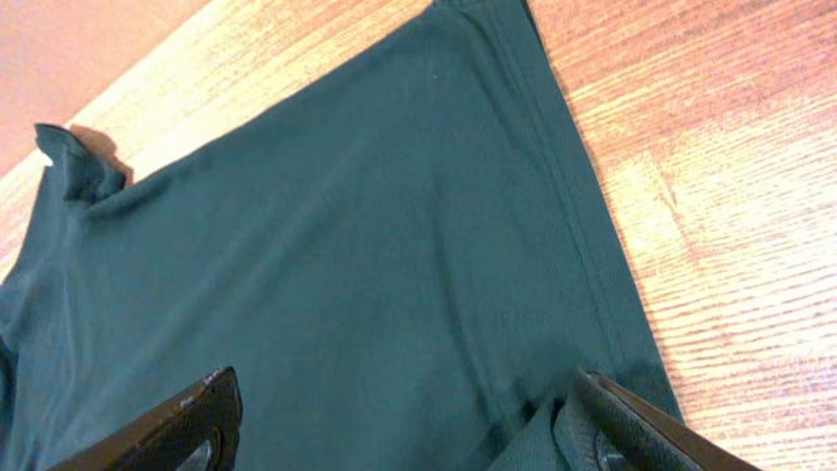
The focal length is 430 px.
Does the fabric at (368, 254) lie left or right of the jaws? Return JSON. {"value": "left"}
